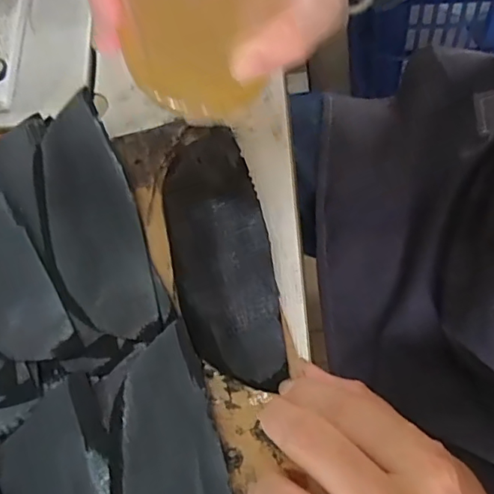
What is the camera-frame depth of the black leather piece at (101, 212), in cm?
26.5
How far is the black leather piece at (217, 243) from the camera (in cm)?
25.9
